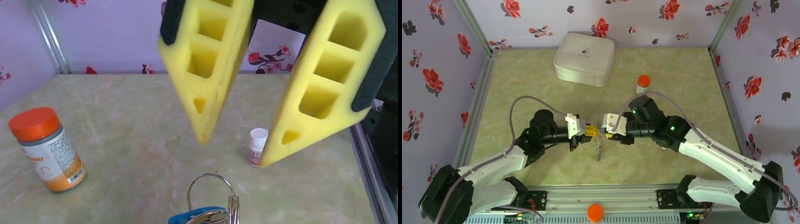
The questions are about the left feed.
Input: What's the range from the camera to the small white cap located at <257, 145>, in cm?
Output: It's 38.2 centimetres away.
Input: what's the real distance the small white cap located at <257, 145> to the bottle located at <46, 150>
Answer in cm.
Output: My estimate is 26.7 centimetres.
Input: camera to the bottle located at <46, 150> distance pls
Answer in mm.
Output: About 345 millimetres.
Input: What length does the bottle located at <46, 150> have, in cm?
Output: around 11.4 centimetres
